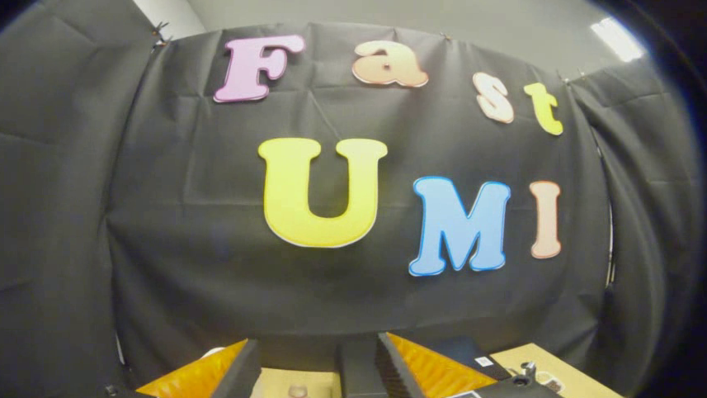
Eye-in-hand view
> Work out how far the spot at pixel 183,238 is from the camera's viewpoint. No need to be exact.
About 61 cm.
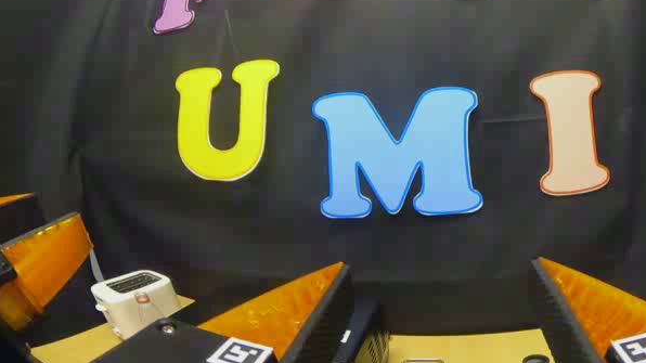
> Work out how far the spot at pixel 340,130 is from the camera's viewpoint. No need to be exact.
About 71 cm.
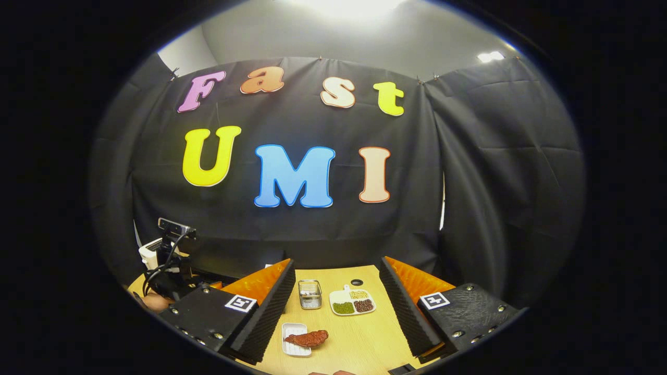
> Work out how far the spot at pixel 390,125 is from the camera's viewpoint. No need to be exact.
About 78 cm.
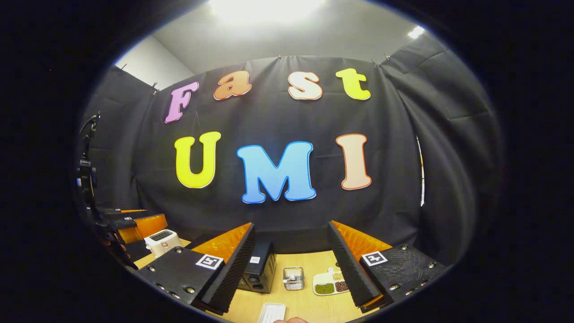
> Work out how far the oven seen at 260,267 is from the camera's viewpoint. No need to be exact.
About 32 cm.
